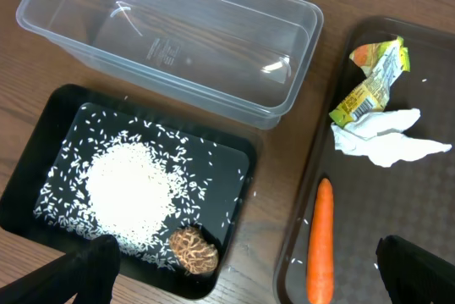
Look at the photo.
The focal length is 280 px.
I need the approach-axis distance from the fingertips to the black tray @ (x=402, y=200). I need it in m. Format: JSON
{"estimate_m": 0.210}
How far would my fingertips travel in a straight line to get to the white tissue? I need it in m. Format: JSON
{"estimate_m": 0.277}
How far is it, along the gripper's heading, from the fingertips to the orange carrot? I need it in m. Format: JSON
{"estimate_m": 0.168}
